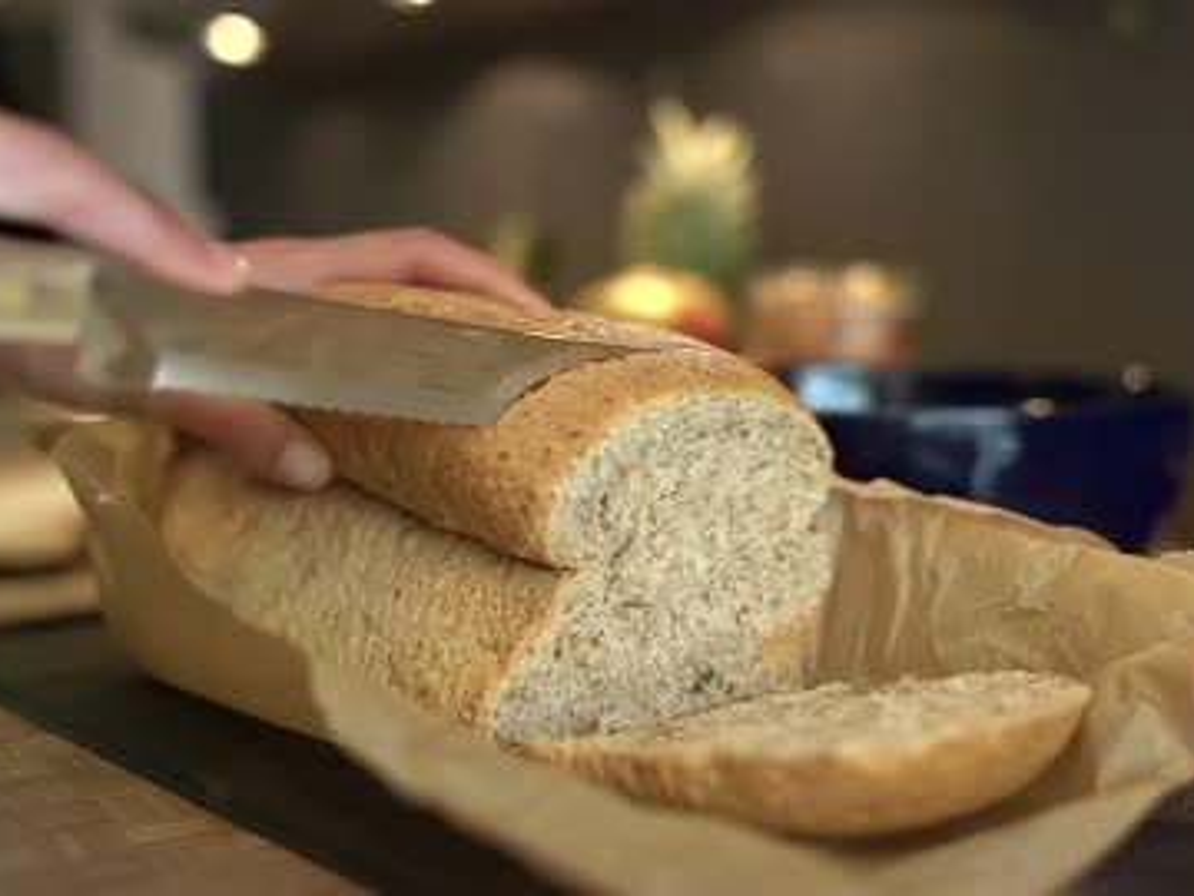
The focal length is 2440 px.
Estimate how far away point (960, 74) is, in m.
1.80
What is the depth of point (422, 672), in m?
0.89
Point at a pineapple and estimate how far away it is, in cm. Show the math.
Location: (684, 230)
Endpoints: (668, 326), (708, 117)
Size in the image = sqrt((708 - 668)^2 + (326 - 117)^2) = 213 px
True size ≈ 16.3 cm
Depth = focal length * true size / size in the image = 2440 * 16.3 / 213 = 186.7 cm
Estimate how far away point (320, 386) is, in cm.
79.3
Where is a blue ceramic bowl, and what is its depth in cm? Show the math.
Location: (1013, 439)
Endpoints: (774, 373), (1182, 469)
Size in the image = sqrt((1182 - 774)^2 + (469 - 373)^2) = 419 px
True size ≈ 18.0 cm
Depth = focal length * true size / size in the image = 2440 * 18.0 / 419 = 104.8 cm
